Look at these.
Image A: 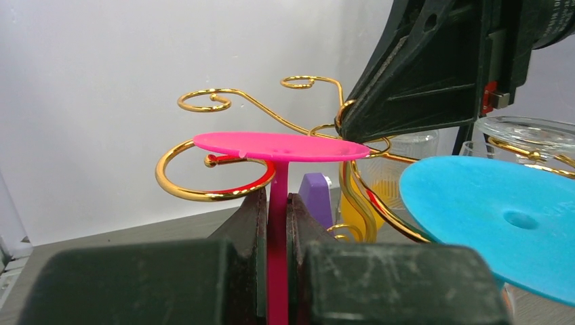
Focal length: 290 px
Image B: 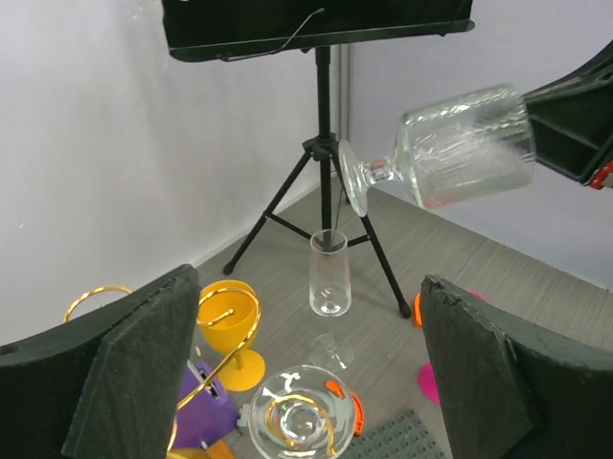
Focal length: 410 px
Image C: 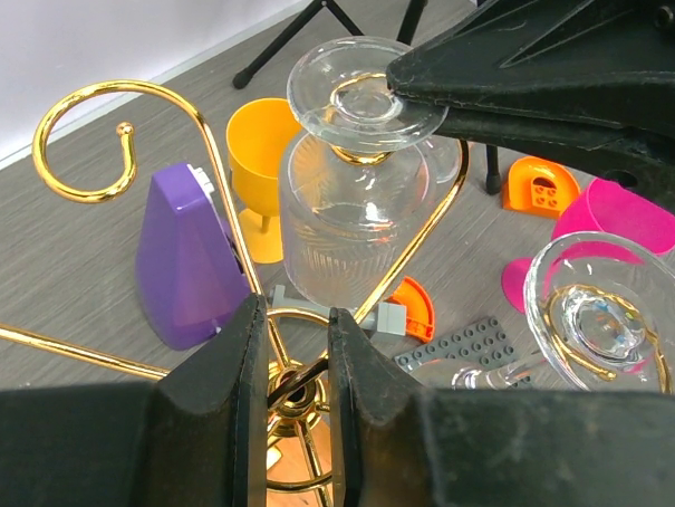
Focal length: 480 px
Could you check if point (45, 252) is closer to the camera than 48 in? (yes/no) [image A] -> yes
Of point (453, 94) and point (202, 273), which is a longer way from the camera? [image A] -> point (453, 94)
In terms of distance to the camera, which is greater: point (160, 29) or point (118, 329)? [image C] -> point (160, 29)
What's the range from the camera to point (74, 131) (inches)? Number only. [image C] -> 21.8
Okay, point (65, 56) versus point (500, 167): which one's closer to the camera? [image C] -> point (65, 56)
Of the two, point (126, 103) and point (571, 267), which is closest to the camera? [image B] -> point (126, 103)
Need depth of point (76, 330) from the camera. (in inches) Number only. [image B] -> 3.5
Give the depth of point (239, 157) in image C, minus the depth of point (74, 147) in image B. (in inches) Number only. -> -7.7
